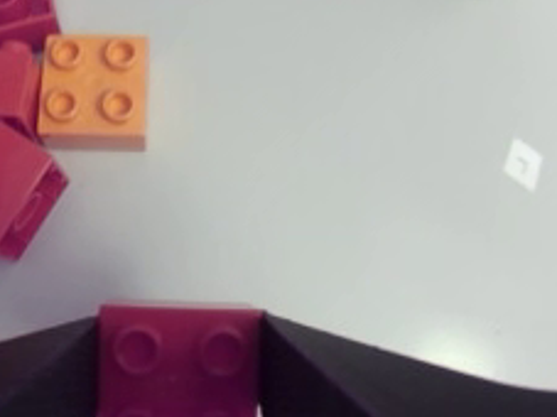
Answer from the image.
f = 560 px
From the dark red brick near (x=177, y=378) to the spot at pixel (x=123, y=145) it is 8.9 centimetres.
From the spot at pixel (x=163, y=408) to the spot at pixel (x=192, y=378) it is 0.8 centimetres.
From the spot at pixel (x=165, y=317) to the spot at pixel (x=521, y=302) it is 14.8 centimetres.
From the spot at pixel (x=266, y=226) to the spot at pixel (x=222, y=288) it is 2.4 centimetres.
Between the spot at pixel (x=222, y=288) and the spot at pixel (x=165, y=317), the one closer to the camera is the spot at pixel (x=165, y=317).
